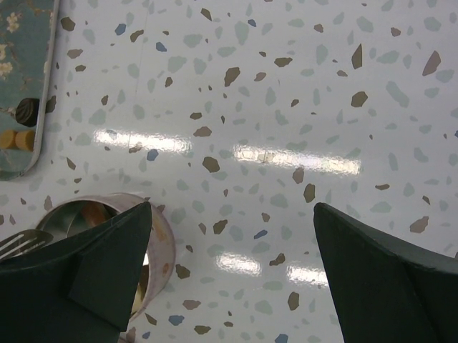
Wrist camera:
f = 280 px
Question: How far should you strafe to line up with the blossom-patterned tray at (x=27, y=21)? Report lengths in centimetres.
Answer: About 25.5 centimetres to the left, I think.

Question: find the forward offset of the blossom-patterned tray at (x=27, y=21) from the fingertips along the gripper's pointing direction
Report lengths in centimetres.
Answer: Estimated 28.5 centimetres.

